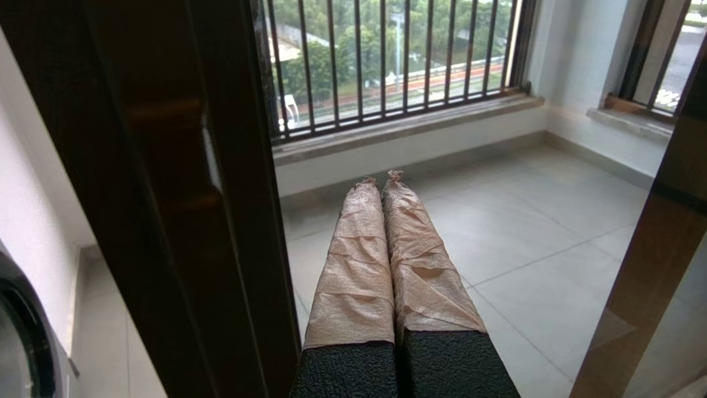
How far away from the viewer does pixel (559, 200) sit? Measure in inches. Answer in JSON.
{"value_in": 85.6}
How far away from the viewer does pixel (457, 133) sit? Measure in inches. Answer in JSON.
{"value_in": 96.0}
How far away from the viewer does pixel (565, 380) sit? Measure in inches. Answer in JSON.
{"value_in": 51.9}
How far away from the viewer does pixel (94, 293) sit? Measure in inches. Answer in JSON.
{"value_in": 64.2}
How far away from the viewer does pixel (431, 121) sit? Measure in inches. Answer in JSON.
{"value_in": 92.2}
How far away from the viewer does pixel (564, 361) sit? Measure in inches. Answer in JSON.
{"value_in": 54.7}
